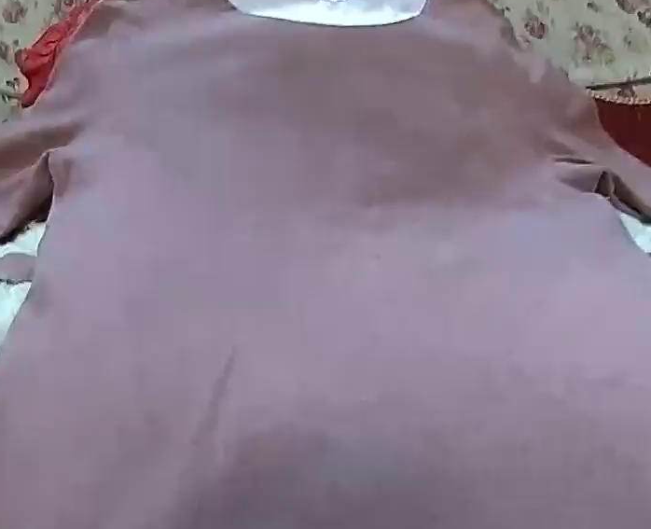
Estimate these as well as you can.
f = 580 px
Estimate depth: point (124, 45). 383 millimeters.
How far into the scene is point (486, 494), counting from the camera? 191 millimeters.
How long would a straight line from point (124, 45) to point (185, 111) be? 95 millimeters.
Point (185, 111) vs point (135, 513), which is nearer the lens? Point (135, 513).
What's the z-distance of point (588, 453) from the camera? 207 millimeters.
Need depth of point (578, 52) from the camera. 535 millimeters.
